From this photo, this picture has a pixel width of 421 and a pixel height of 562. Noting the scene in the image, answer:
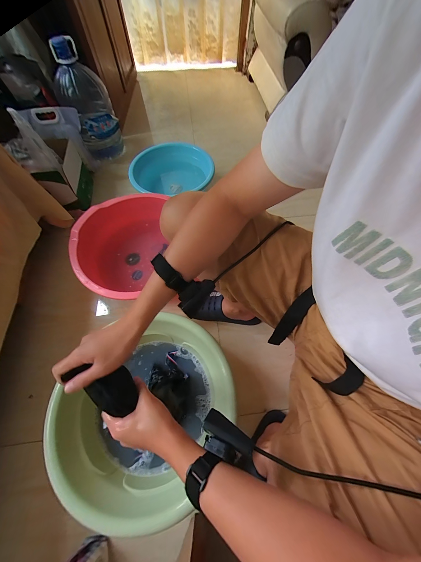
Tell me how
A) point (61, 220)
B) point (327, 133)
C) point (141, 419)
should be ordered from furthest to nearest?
point (61, 220) > point (141, 419) > point (327, 133)

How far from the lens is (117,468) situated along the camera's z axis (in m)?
0.570

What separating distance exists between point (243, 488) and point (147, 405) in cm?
17.4

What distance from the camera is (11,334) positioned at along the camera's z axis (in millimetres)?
785

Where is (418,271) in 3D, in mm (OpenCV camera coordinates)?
(197, -9, 199)

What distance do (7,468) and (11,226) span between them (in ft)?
2.506

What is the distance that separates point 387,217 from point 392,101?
9.0 centimetres

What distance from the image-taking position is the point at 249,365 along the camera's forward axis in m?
0.742

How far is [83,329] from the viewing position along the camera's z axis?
82.1cm

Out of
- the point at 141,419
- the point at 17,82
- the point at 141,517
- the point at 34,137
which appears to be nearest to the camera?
the point at 141,419

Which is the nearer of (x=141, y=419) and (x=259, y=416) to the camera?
(x=141, y=419)

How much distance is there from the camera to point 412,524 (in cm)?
21.7

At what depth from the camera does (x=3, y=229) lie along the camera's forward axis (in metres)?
0.713

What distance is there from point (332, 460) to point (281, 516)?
122 millimetres

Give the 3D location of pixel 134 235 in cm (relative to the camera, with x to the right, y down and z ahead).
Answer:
(-33.7, -20.0, 93.0)

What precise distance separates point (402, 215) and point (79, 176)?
1.352m

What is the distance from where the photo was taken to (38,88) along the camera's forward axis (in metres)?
1.145

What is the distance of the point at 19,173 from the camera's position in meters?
0.789

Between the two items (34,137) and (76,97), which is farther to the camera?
(76,97)

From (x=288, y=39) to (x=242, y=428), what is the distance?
1.848 metres

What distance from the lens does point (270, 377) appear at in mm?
729

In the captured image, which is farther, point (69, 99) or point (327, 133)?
point (69, 99)

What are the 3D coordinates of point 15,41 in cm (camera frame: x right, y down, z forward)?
(-89.7, -110.0, 96.8)
